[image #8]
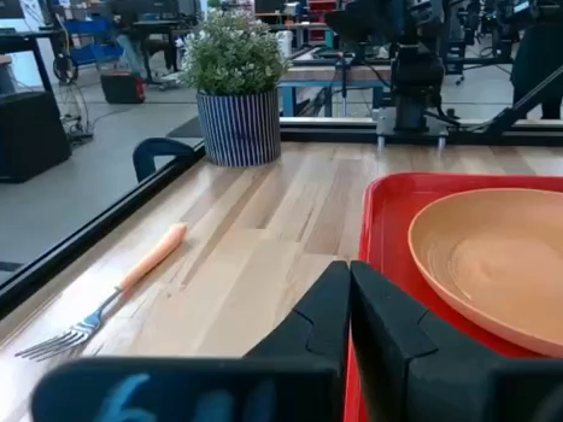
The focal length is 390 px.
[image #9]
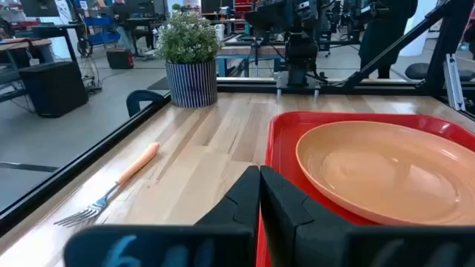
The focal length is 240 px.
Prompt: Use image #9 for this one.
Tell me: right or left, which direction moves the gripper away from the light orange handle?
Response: Right.

